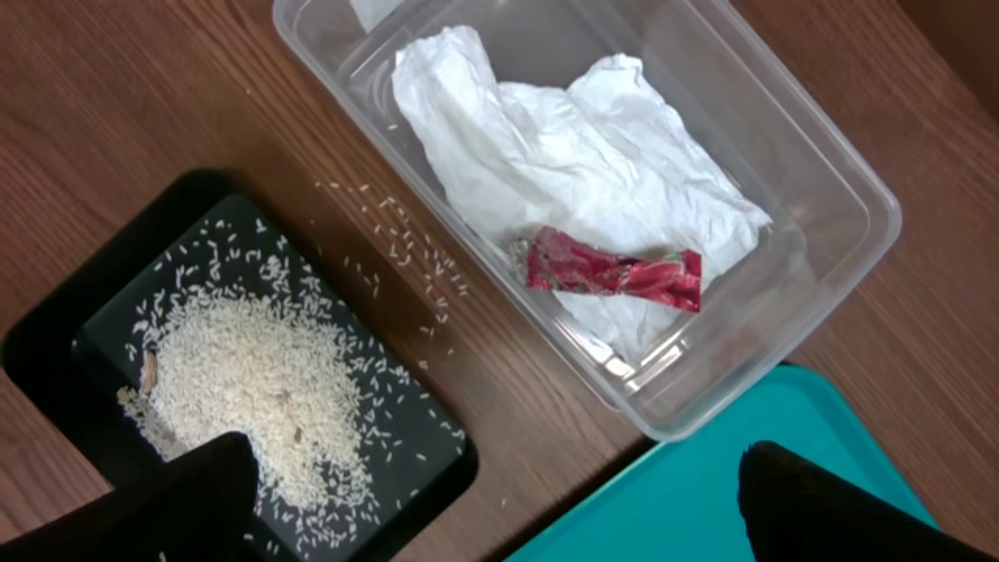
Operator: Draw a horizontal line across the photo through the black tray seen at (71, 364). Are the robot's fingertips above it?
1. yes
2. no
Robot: 2
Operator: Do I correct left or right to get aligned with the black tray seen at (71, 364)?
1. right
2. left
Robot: 2
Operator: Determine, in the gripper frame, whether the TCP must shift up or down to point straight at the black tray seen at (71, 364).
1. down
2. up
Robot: 1
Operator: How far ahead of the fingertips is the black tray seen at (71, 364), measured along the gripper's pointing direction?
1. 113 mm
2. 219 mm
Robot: 2
